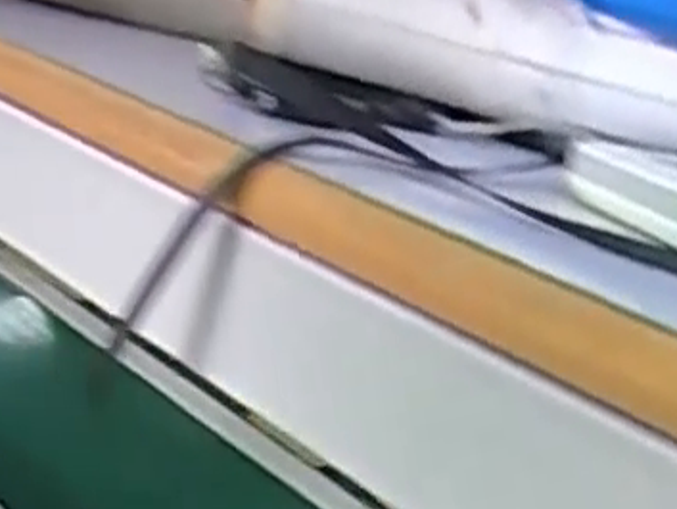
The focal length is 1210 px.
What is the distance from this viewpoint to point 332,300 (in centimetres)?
25.3

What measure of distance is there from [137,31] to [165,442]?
111.6cm

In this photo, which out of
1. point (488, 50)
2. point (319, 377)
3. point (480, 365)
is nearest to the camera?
point (480, 365)

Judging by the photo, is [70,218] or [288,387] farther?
[70,218]

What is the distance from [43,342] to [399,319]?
152.9cm

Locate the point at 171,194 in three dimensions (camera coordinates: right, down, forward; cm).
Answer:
(-4.0, -1.4, 28.8)

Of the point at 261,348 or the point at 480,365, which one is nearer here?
the point at 480,365

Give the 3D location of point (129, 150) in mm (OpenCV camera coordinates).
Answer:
(-52, -26, 301)

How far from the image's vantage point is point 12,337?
1766 millimetres

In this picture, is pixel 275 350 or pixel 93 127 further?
pixel 93 127

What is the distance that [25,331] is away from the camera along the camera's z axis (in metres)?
1.79

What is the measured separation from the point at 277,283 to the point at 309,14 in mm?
134

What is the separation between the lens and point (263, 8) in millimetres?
382

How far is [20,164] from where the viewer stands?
34.1 cm

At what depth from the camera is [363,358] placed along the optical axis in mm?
244

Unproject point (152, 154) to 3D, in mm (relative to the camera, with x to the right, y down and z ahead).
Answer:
(-45, -24, 293)

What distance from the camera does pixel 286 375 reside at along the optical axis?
0.860 feet

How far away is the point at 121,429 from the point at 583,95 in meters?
1.29

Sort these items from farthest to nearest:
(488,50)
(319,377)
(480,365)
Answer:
(488,50), (319,377), (480,365)

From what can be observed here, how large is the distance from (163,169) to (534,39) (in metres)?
0.13

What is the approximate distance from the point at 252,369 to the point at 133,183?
6.2 centimetres

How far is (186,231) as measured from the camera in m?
0.28

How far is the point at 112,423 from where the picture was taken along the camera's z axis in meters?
1.57
